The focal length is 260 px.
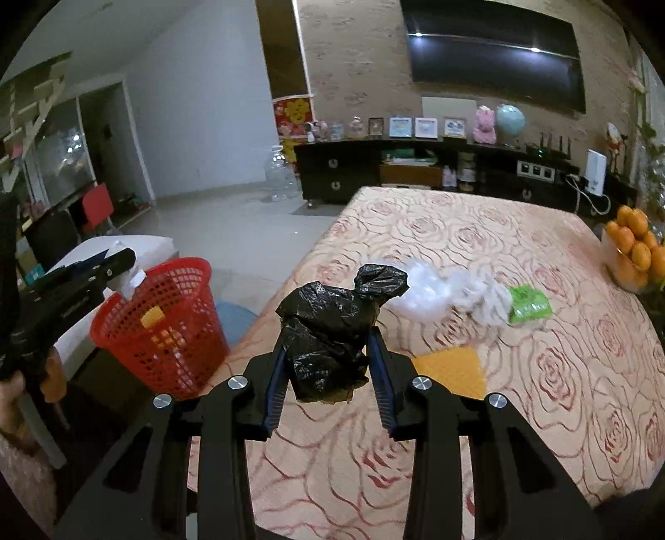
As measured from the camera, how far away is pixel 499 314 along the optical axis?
0.778ft

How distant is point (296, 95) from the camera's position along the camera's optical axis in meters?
1.583

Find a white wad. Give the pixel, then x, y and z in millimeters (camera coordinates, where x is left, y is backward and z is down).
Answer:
(493, 303), at (-177, -238, 33)

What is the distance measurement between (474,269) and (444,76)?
57.73 inches

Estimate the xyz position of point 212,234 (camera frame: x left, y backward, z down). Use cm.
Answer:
(81.5, -162.3, -26.9)

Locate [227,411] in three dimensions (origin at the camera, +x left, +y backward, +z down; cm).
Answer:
(3.0, -6.2, 4.0)

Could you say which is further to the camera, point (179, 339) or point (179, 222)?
point (179, 222)

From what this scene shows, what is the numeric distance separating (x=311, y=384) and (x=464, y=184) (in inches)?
63.31

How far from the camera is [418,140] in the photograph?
1.165 metres

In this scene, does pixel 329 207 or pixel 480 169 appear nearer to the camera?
pixel 480 169

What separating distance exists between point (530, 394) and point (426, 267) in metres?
0.179

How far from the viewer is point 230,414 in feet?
0.201

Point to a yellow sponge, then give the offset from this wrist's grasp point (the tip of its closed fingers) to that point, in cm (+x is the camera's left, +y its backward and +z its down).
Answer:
(451, 370), offset (-10.8, -7.2, 5.0)

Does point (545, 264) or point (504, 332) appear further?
point (545, 264)

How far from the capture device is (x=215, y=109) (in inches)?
73.52

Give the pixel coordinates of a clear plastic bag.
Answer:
[424,295]

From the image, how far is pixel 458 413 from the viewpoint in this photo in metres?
0.064

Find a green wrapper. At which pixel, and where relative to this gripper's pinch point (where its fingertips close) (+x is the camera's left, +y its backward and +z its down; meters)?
(530,305), offset (-0.238, -0.108, 0.002)

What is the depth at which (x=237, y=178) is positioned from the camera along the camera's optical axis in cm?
228.7

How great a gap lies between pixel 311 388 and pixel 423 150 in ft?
4.883

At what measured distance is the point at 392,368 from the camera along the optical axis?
0.084 m

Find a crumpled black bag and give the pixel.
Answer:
[328, 332]
